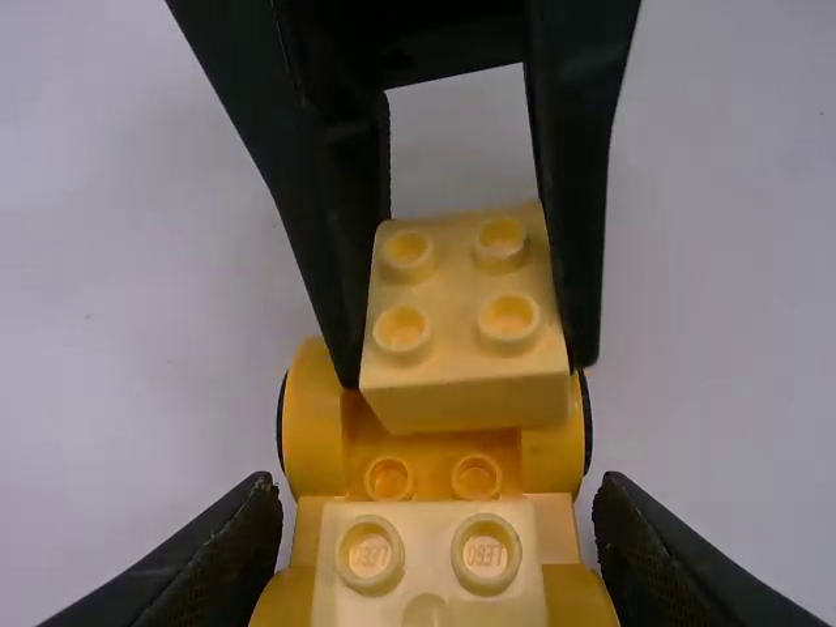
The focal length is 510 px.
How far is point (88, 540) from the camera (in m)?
0.12
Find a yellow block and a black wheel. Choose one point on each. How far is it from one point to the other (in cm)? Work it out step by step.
Yellow block: pixel (463, 345), depth ≈ 8.1 cm
Black wheel: pixel (588, 418), depth ≈ 9.4 cm
Difference in the image plane ≈ 2.8 cm
Depth difference = 9.4 − 8.1 = 1.3 cm
Total distance = √(difference in the image plane² + depth difference²) = √(2.8² + 1.3²) = 3.1 cm
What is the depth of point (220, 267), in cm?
16.3
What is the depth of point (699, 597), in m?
0.06
